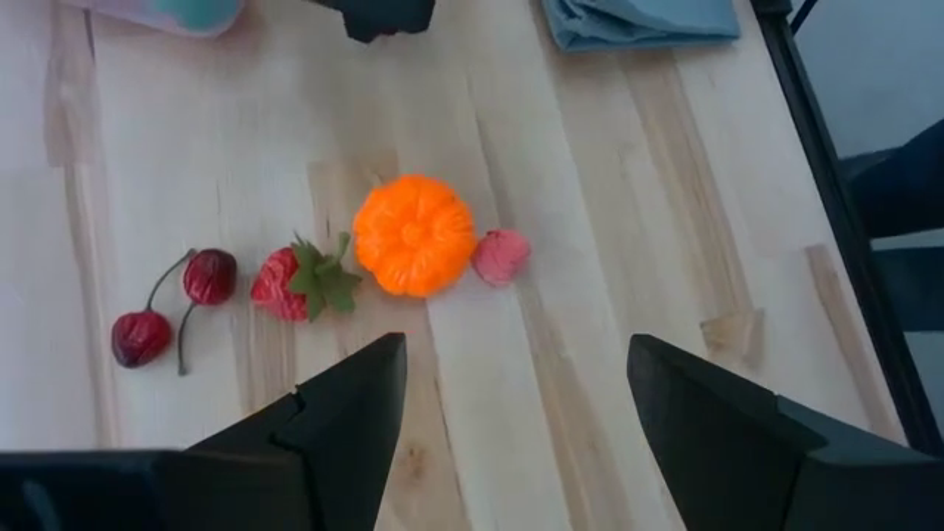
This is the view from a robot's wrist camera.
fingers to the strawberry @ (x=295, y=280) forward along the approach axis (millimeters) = 79
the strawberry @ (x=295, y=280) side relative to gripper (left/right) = left
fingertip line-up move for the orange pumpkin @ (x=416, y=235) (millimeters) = left: 35 / up: 2
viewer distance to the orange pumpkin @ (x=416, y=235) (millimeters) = 194
